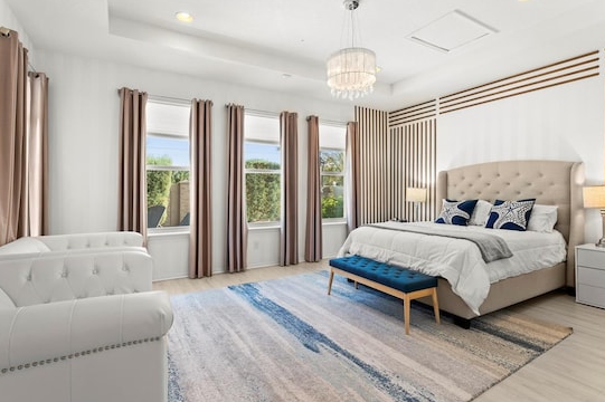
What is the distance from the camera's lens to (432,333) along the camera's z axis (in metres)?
2.75

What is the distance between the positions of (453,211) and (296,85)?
292 cm

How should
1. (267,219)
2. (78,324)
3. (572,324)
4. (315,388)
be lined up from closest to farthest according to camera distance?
(78,324) → (315,388) → (572,324) → (267,219)

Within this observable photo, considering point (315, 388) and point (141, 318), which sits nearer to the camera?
point (141, 318)

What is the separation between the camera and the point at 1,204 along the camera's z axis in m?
2.17

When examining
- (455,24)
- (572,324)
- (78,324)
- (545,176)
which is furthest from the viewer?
(545,176)

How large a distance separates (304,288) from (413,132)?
12.2 feet

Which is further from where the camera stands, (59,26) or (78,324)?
(59,26)

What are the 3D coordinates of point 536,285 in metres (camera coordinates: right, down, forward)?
(2.42, 0.88, 3.45)

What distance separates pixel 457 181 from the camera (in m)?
5.17

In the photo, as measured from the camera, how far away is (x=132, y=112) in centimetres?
399

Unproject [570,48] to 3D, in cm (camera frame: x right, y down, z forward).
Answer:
(306, -175, 376)

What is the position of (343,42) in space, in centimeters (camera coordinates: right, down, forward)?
(50, -193, 393)

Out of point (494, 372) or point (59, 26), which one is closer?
point (494, 372)

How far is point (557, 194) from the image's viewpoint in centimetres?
406

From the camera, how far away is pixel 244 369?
2.19 metres

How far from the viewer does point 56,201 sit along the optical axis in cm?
363

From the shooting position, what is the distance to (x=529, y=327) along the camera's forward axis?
285cm

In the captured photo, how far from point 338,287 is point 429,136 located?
331cm

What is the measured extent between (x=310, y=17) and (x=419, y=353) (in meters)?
3.26

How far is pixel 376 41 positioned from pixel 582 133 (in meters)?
2.68

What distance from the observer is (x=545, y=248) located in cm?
355

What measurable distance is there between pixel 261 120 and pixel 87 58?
92.7 inches
